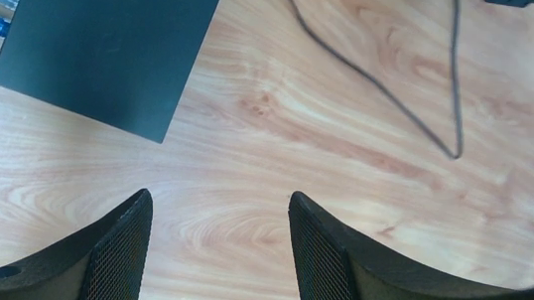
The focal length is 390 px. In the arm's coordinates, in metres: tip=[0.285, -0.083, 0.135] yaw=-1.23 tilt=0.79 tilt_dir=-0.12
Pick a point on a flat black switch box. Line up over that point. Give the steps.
Flat black switch box: at (122, 6)
Where the gripper would land: (144, 148)
Offset right in the picture: about -0.017 m
Offset up in the picture: about 0.086 m
Picture right, in the arm's axes = (cos(yaw), sin(yaw)) = (cos(-1.23), sin(-1.23)) = (0.334, -0.942)
Picture up, in the arm's axes = (-sin(yaw), cos(yaw)) = (0.942, 0.334)
Move = offset right * picture right + offset up * picture up = -0.017 * (0.334, -0.942) + 0.086 * (0.942, 0.334) = (0.075, 0.045) m
Goal = tip + move = (0.285, -0.083) + (0.075, 0.045) = (0.360, -0.038) m
Distance to move = sqrt(0.075^2 + 0.045^2) = 0.087 m
Lined up before the move (within 0.02 m)? 0.087 >= 0.02, so no
